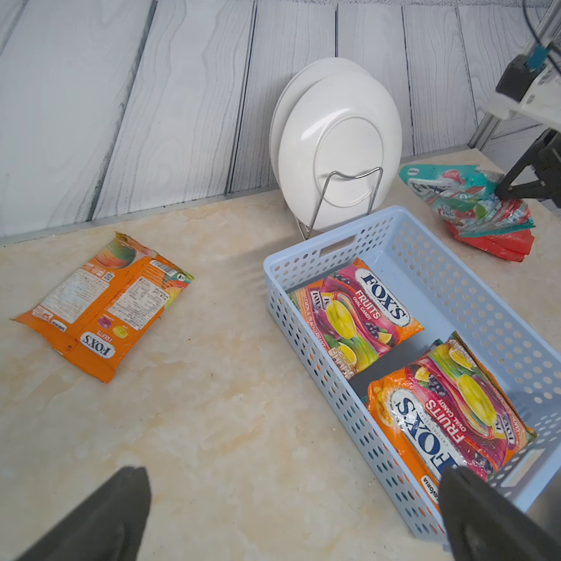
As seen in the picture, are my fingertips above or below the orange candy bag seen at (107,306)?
The fingertips appear below the orange candy bag seen at (107,306) in the picture.
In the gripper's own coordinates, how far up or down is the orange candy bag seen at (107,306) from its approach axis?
For the arm to point straight at the orange candy bag seen at (107,306), its up/down shift in the gripper's frame is 0.097 m down.
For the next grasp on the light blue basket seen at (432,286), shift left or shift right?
Right, judging by the image.
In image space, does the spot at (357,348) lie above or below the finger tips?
The spot at (357,348) appears above the finger tips in the picture.
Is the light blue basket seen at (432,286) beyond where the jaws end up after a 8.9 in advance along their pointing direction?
Yes.
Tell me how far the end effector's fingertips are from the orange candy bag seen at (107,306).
0.362 m.
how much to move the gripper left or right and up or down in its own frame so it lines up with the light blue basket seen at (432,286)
It's 0.225 m to the right and 0.116 m down.
